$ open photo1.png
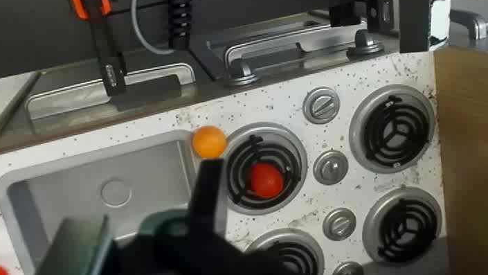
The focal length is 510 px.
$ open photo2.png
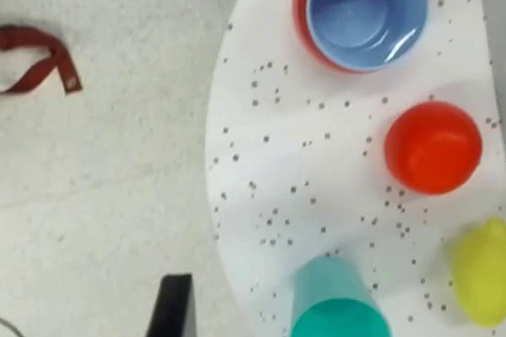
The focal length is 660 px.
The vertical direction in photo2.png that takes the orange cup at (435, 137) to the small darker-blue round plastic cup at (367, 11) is up.
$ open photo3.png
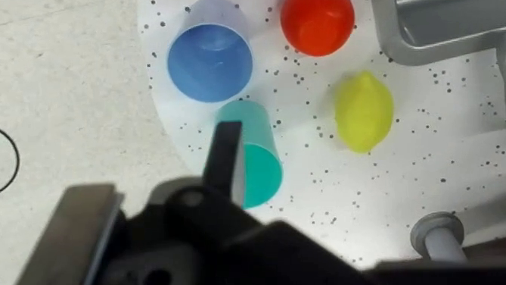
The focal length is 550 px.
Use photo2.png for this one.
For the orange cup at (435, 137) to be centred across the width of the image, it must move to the left.
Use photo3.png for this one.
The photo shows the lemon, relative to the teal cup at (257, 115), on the right.
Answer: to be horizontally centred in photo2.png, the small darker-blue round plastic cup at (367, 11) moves left.
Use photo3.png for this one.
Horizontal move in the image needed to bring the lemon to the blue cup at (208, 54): left.
